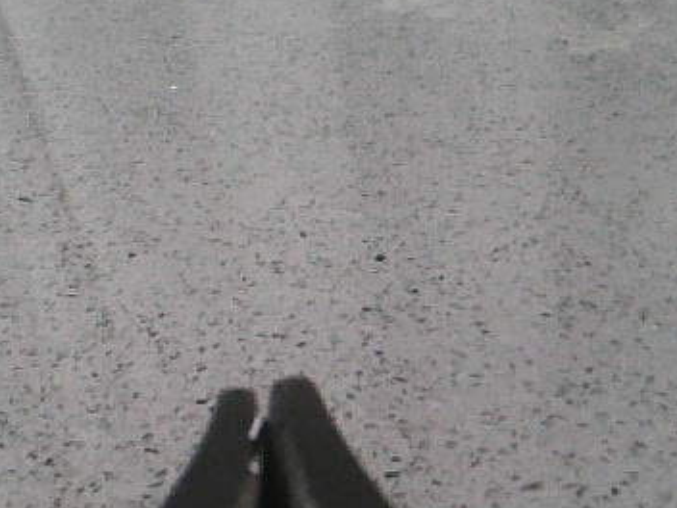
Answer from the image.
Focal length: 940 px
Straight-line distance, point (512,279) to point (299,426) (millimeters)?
About 167 mm
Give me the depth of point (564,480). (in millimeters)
About 201 mm
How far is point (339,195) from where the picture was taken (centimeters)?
About 30.4 cm
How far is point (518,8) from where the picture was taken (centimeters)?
About 43.9 cm
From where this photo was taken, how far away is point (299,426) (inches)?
About 4.0 in
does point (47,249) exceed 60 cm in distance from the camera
No
